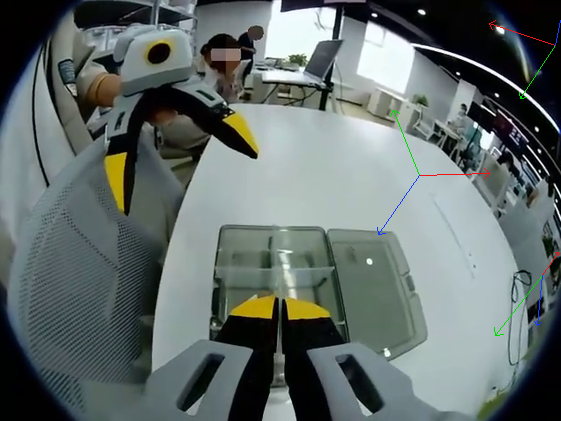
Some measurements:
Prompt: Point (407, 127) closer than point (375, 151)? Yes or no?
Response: No

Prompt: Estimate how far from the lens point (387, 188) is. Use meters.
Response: ~0.360 meters

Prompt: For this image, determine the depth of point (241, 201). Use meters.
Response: ~0.282 meters

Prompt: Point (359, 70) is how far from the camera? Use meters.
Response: ~3.346 meters

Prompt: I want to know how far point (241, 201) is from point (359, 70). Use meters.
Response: ~5.054 meters

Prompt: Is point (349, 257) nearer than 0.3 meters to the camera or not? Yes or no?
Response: Yes

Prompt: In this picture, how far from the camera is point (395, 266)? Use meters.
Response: ~0.200 meters

